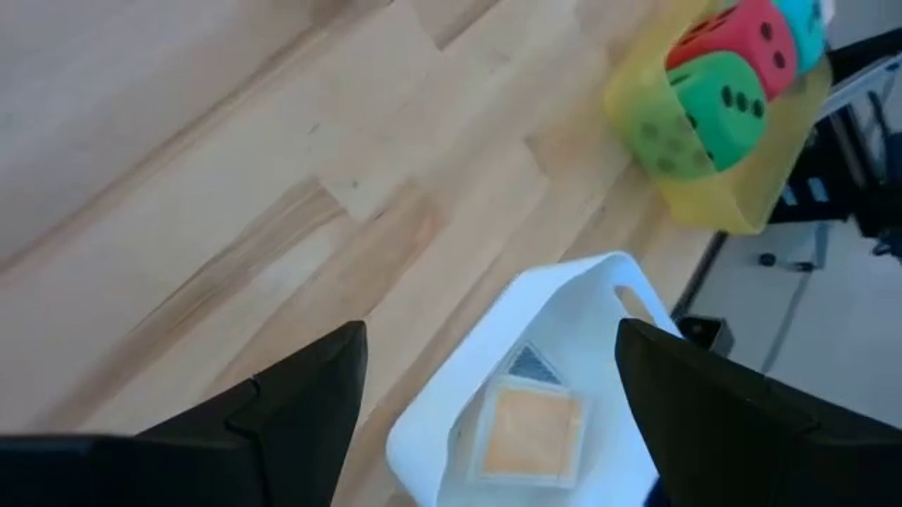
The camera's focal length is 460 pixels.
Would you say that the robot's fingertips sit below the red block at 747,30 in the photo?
Yes.
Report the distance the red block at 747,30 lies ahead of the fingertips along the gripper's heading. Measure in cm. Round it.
Still 33 cm.
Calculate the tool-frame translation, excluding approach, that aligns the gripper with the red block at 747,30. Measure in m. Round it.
It's 0.23 m right and 0.11 m up.
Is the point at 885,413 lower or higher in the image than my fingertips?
In the image, the point at 885,413 appears lower than the fingertips.
